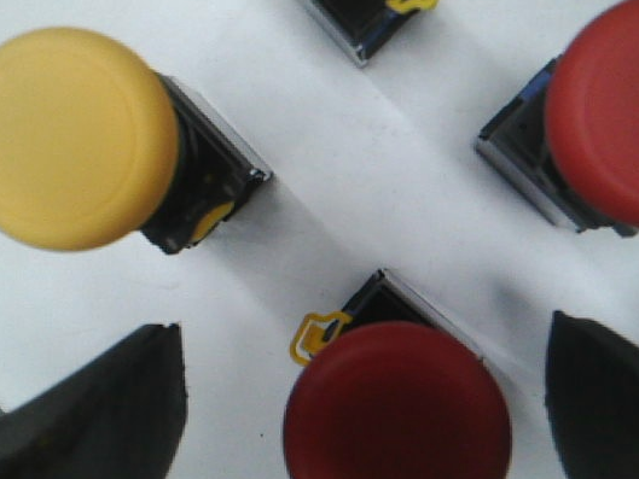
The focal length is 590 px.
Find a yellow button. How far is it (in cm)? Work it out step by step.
Position in the image: (76, 123)
Edge pixels: (77, 29), (77, 249)
Size in the image = 249 - 29 = 220 px
Real size ≈ 3.7 cm
Depth = focal length × real size / size in the image = 590 × 3.7 / 220 = 9.9 cm
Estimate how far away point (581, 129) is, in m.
0.094
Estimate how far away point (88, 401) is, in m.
0.080
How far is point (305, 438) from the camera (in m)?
0.100
